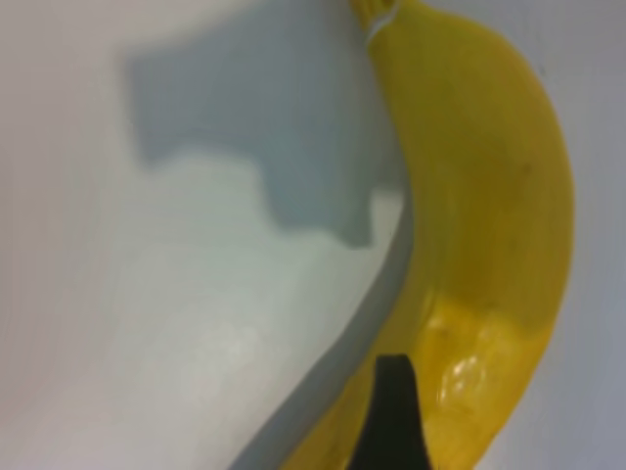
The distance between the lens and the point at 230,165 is 12cm.
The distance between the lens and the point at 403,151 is 13cm.
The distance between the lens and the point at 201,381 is 13cm.
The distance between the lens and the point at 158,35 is 11cm.
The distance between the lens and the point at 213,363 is 13cm.
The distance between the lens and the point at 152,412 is 13cm.
